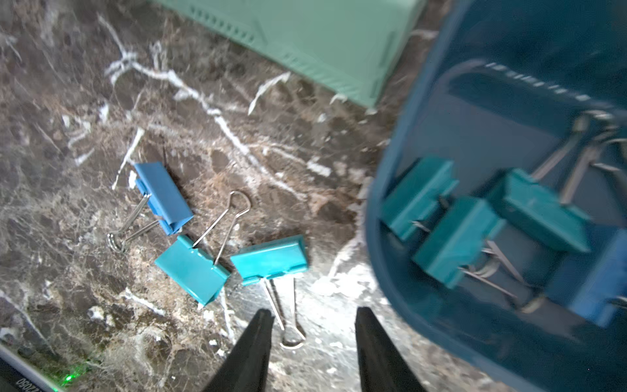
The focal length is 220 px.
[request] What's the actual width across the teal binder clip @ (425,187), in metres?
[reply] 0.031 metres
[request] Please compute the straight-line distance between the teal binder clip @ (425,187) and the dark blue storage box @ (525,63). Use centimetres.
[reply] 9.4 centimetres
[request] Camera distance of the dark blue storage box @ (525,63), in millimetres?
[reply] 134 millimetres
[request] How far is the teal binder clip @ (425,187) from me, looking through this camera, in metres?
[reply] 0.135 metres
